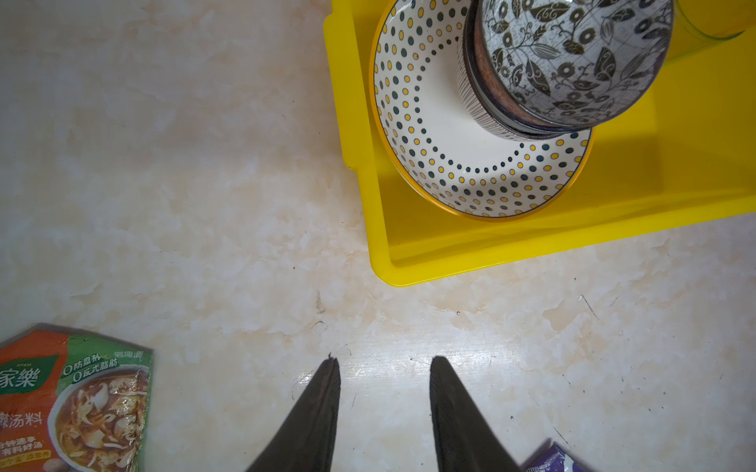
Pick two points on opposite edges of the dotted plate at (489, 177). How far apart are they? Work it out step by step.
Physical size ≈ 18.9 cm
Opposite edges: (378, 27), (544, 204)
Size in pixels = sqrt((544 - 378)^2 + (204 - 27)^2) = 243 px
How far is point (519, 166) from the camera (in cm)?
24.9
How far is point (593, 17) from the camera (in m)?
0.184
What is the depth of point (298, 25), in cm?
25.7
